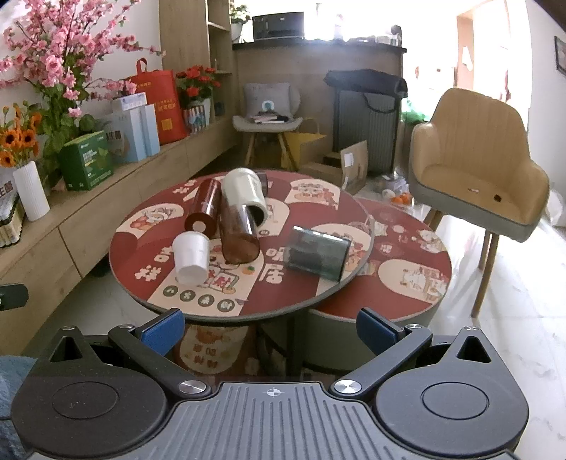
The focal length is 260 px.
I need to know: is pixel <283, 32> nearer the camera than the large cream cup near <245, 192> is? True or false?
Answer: false
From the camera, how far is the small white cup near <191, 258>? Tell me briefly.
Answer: 37.4 centimetres, roughly.
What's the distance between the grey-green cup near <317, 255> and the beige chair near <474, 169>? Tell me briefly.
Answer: ~98.7 centimetres
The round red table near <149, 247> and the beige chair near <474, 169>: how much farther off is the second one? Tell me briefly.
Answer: The beige chair near <474, 169> is farther by 35.7 centimetres.
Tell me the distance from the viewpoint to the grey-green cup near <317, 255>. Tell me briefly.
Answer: I'd estimate 38.7 centimetres.
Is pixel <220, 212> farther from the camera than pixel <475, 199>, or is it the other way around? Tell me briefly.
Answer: It's pixel <475, 199>.
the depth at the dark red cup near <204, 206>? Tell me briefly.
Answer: It's about 48.8 centimetres away.
